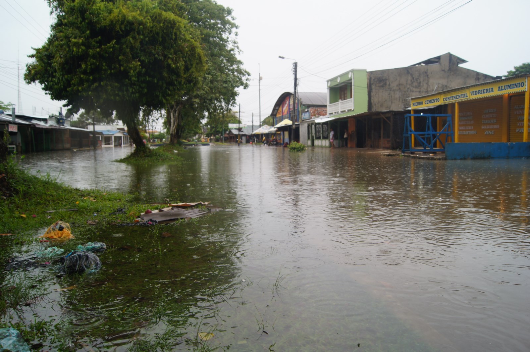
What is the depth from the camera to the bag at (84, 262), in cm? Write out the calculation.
Opposite edges: (63, 265), (101, 263)
True span across the line of sight ≈ 18.1 cm
Apparent span = √((101 - 63)² + (265 - 263)²) = 38 px
Focal length ≈ 400 px
Distance = focal length × true span / apparent span = 400 × 18.1 / 38 = 190.5 cm
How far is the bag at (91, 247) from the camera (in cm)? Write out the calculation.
Opposite edges: (76, 248), (106, 245)
True span across the line of sight ≈ 16.8 cm
Apparent span = √((106 - 76)² + (248 - 245)²) = 30 px
Distance = focal length × true span / apparent span = 400 × 16.8 / 30 = 224.0 cm
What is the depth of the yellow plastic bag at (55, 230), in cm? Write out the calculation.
Opposite edges: (42, 236), (74, 237)
True span across the line of sight ≈ 21.2 cm
Apparent span = √((74 - 42)² + (237 - 236)²) = 32 px
Distance = focal length × true span / apparent span = 400 × 21.2 / 32 = 265.0 cm
